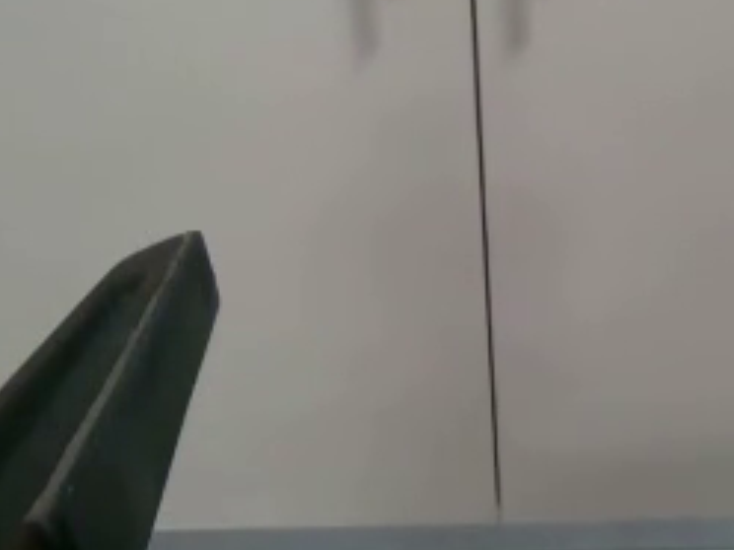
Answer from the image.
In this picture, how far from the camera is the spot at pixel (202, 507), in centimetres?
79.1 centimetres
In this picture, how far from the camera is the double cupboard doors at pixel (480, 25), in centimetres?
53.5 centimetres
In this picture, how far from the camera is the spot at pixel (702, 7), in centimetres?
51.3 centimetres
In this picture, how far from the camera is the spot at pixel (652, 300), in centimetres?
63.4 centimetres
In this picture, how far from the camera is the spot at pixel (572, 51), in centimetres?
53.7 centimetres
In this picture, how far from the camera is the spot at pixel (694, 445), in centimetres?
71.3 centimetres
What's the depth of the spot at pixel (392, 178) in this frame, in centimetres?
59.9 centimetres
